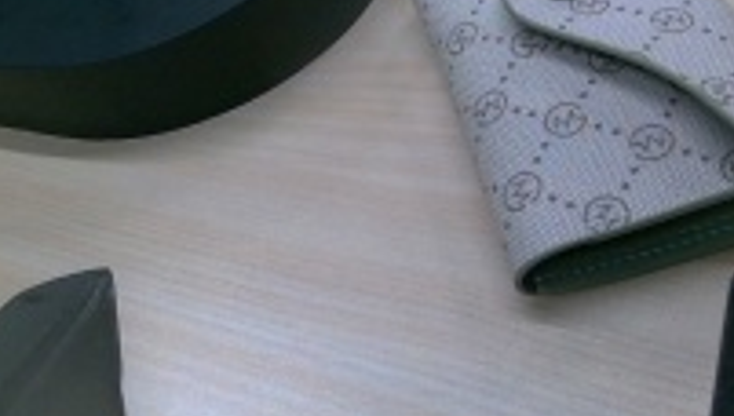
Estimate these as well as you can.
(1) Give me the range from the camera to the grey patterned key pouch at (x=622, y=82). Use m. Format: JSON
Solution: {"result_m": 0.170}
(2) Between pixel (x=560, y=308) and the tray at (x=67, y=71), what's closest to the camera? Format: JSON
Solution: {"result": "pixel (x=560, y=308)"}
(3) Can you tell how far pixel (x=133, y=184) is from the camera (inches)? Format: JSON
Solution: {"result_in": 8.7}
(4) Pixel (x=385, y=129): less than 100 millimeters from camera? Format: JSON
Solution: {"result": false}
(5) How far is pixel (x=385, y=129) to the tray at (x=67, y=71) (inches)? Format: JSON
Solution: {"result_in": 3.4}
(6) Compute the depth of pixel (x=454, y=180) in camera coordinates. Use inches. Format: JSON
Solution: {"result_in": 7.6}
